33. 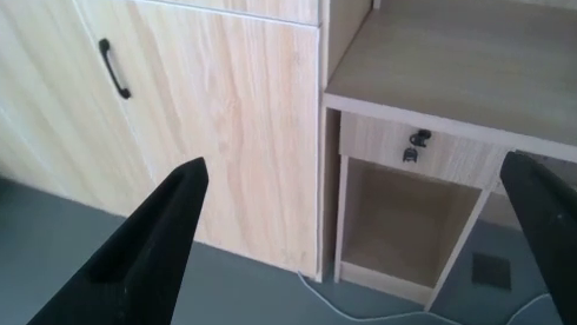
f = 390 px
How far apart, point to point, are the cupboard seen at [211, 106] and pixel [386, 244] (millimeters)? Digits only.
571
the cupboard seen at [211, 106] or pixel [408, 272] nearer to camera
cupboard seen at [211, 106]
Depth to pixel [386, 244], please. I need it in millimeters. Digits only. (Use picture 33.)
977
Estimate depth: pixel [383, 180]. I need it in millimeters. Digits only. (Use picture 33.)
1108
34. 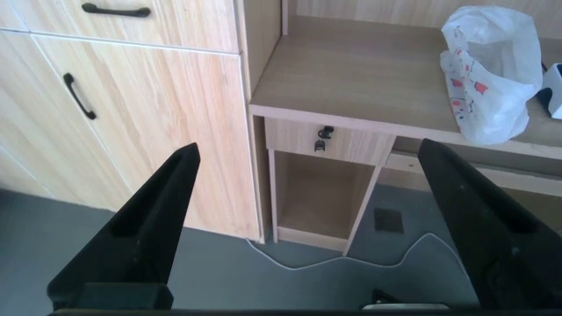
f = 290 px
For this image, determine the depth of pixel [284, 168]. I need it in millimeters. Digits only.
882
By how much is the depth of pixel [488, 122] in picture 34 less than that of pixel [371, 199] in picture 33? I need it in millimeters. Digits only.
606
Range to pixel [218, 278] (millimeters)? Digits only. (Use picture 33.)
1057
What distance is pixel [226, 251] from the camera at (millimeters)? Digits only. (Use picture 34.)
1014
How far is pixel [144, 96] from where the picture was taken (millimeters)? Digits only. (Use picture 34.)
599
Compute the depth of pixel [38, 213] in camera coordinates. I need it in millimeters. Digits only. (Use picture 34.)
1107
